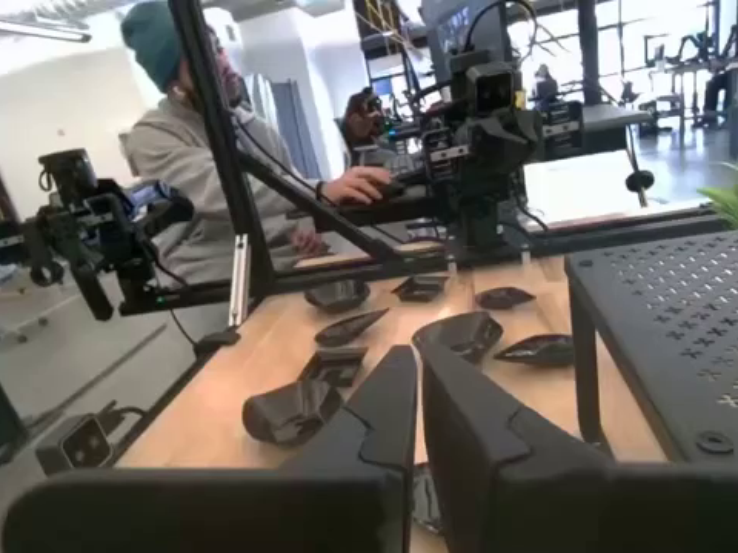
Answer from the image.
Question: For this image, is the camera closer to pixel (103, 45) or not, when compared with pixel (362, 410)? Yes or no?
Answer: no

Question: Pixel (22, 307) is how far from the camera? Measure in m. No need to be exact.
Answer: 3.26 m.

Question: How far is it from pixel (22, 307) over to pixel (397, 387)? Measure in m. No need to be exact.
Answer: Just about 3.92 m.

